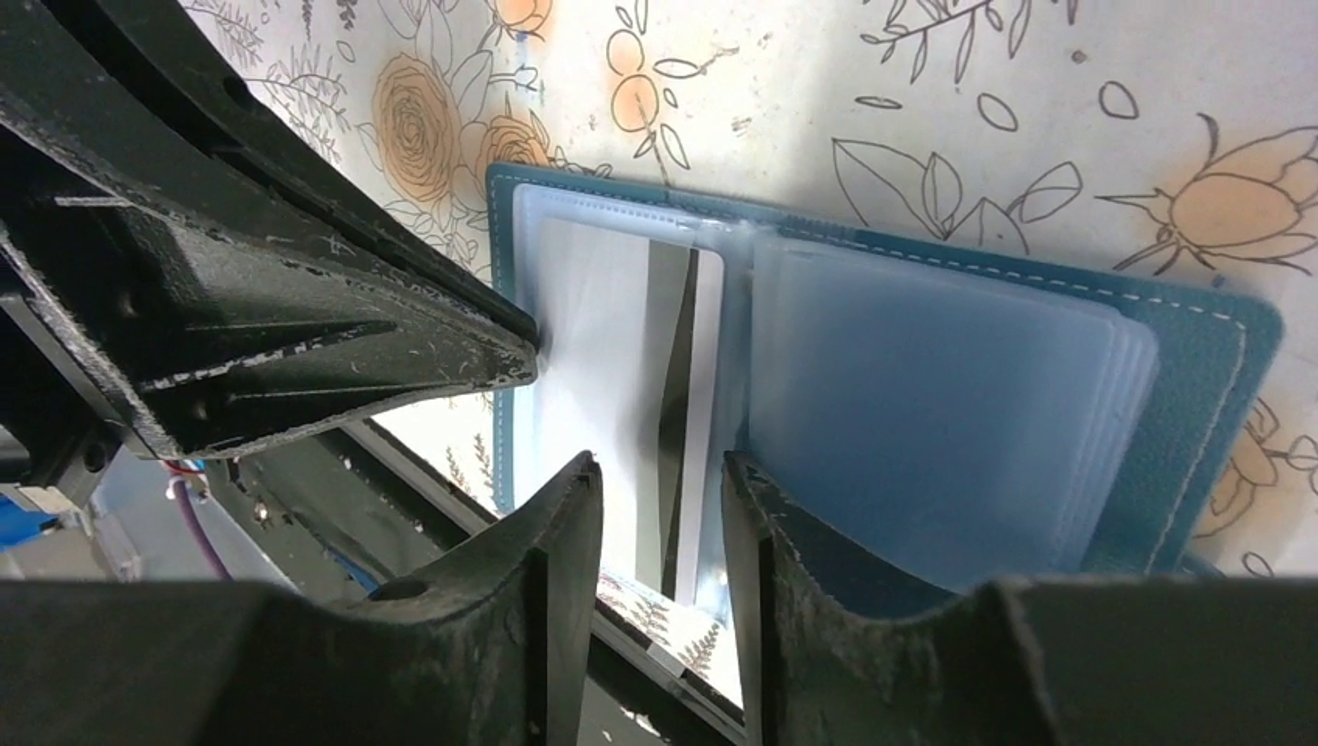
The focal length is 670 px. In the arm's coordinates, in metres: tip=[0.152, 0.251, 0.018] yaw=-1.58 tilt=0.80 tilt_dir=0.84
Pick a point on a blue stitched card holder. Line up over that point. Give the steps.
Blue stitched card holder: at (986, 403)
Where the gripper would land: (674, 455)
Offset right in the picture ≈ 0.062 m
Offset up in the picture ≈ 0.029 m
Picture right, in the arm's axes = (cos(yaw), sin(yaw)) = (cos(-1.58), sin(-1.58)) = (-0.009, -1.000)
Picture up, in the arm's axes = (-sin(yaw), cos(yaw)) = (1.000, -0.009)
Move = offset right * picture right + offset up * picture up = 0.062 * (-0.009, -1.000) + 0.029 * (1.000, -0.009) = (0.028, -0.062) m
Goal = tip + move = (0.152, 0.251) + (0.028, -0.062) = (0.180, 0.189) m
Length of the move = sqrt(0.028^2 + (-0.062)^2) = 0.068 m
Lined up before moving (within 0.02 m)? 0.068 >= 0.02, so no
